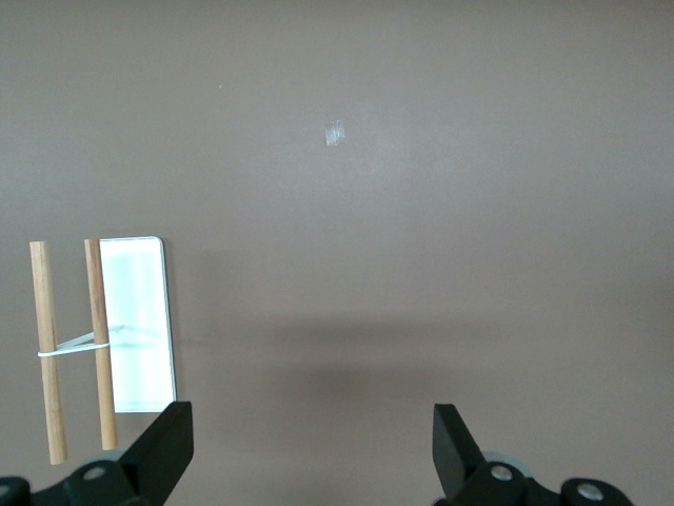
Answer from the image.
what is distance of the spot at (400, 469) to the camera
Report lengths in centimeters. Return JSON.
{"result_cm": 54.4}
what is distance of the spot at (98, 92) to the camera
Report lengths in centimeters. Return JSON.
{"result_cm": 53.8}
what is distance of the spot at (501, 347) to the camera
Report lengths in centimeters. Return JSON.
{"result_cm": 52.3}
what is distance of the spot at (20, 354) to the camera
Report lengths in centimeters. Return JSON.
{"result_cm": 57.1}
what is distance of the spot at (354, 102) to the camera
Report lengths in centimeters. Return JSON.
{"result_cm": 51.4}
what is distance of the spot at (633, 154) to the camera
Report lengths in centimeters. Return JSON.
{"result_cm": 49.4}
